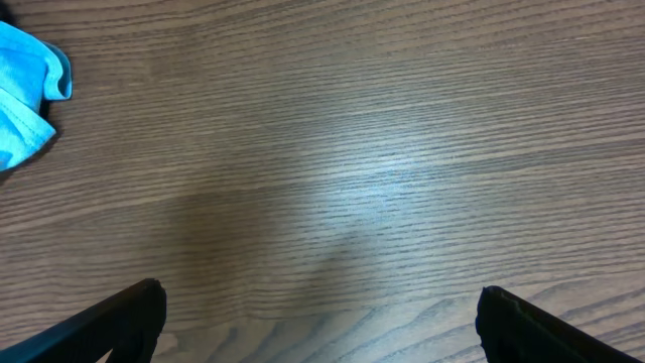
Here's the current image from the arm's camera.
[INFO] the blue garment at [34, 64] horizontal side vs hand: left
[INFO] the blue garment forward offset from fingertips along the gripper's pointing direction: 0.15 m
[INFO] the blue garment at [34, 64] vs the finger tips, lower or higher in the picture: higher
